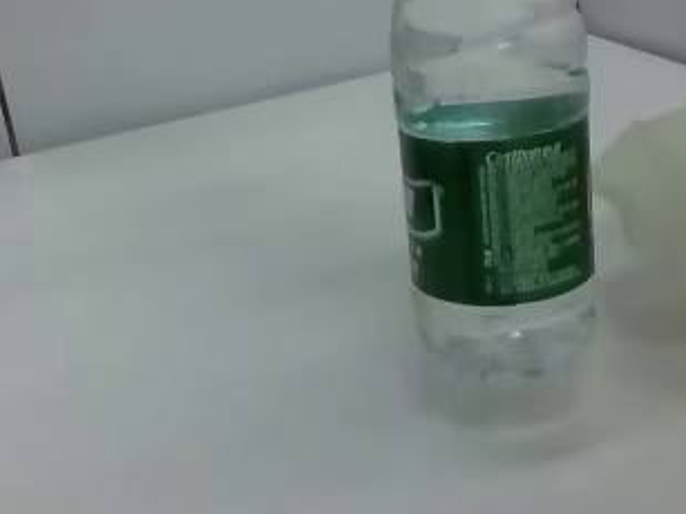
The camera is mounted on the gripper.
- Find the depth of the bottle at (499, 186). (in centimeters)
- 43.7 cm
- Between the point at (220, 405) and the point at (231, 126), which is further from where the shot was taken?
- the point at (231, 126)
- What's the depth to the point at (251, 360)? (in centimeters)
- 54.2 cm
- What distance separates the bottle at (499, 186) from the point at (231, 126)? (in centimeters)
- 43.7 cm
